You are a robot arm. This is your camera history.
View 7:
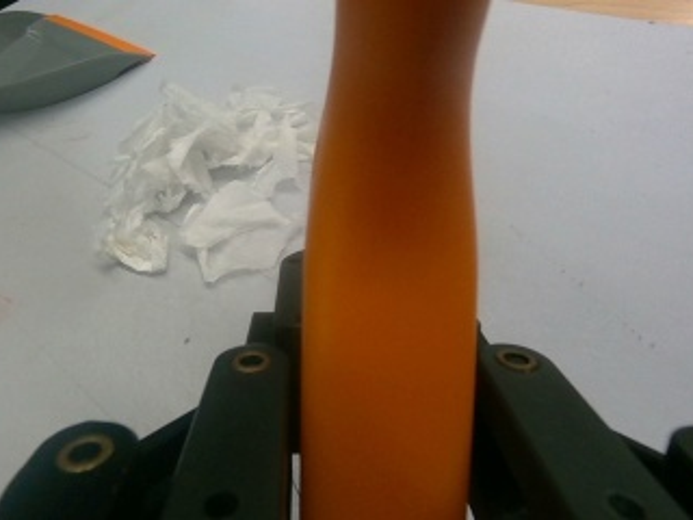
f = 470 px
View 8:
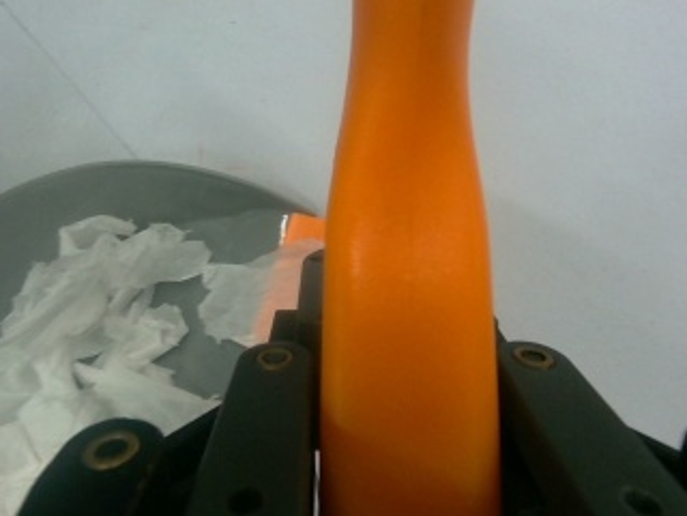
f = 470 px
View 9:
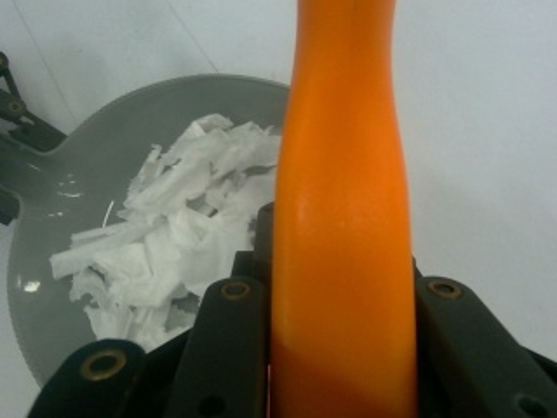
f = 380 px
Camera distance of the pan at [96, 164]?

0.198m.

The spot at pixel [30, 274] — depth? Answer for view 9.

0.172m.

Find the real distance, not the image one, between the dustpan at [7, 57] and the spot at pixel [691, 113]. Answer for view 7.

0.511m.

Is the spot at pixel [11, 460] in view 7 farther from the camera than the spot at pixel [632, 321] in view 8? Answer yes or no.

Yes.

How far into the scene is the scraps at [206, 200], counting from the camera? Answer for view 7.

0.255m.

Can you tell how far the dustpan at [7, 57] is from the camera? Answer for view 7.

0.392m.

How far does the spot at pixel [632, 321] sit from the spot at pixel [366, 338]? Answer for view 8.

0.115m.

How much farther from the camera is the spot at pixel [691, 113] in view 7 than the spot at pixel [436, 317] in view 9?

0.199m.

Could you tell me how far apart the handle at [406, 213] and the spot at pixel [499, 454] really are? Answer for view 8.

0.038m.

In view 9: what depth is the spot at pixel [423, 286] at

0.078m.

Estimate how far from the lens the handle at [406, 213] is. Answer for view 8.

0.071m.

